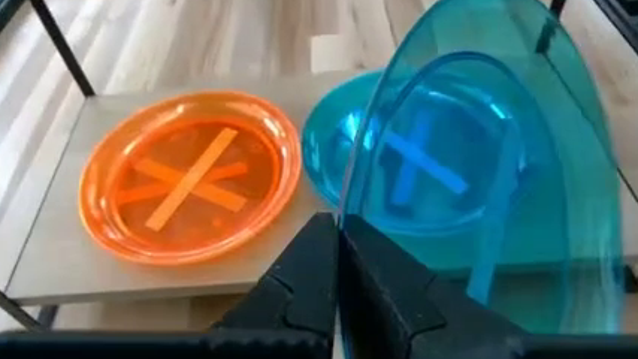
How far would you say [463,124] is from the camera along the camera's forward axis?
0.153m

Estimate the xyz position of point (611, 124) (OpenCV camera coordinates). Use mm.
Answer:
(254, -48, 428)

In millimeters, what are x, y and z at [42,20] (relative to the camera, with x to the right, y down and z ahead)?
(-225, -129, 376)

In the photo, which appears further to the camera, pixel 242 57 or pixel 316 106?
pixel 242 57

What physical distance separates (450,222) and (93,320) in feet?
0.963

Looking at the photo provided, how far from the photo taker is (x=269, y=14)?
0.596m

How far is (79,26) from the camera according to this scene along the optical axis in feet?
2.037

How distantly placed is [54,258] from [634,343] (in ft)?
1.174

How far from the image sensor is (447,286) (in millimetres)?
72

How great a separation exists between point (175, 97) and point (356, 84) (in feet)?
0.501

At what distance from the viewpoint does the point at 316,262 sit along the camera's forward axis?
0.079 m

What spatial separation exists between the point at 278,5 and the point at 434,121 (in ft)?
1.674

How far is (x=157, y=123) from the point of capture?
0.393 meters

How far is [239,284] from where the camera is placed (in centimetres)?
31.1

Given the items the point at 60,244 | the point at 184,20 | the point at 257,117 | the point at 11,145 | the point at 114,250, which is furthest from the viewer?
the point at 184,20

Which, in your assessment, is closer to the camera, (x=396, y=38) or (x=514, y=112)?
(x=514, y=112)

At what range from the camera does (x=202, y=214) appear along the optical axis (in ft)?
1.115

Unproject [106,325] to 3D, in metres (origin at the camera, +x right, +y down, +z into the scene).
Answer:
(-0.151, 0.103, 0.342)

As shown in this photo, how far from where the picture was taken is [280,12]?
59.7 cm

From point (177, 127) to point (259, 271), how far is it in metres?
0.155

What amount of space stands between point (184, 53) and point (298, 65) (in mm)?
142

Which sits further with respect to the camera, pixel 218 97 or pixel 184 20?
pixel 184 20

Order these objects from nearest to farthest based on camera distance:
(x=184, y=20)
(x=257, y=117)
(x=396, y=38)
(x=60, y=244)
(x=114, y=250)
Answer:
(x=114, y=250) → (x=60, y=244) → (x=257, y=117) → (x=396, y=38) → (x=184, y=20)
